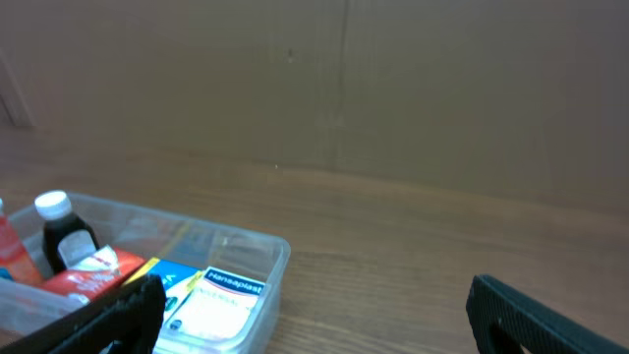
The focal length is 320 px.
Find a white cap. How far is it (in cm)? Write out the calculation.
Pixel: (53, 206)
Opposite edges: (48, 191), (57, 218)
Size in pixels = √((57 − 48)² + (218 − 191)²) = 28 px
True size ≈ 3.3 cm
Distance from the camera = focal length × true size / size in pixels = 320 × 3.3 / 28 = 37.7 cm
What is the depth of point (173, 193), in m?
0.597
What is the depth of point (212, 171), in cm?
67.8
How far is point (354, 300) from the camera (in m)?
0.392
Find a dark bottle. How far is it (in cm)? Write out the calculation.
Pixel: (71, 244)
Opposite edges: (44, 194), (78, 261)
Size in pixels = √((78 − 44)² + (261 − 194)²) = 75 px
True size ≈ 8.8 cm
Distance from the camera = focal length × true size / size in pixels = 320 × 8.8 / 75 = 37.5 cm
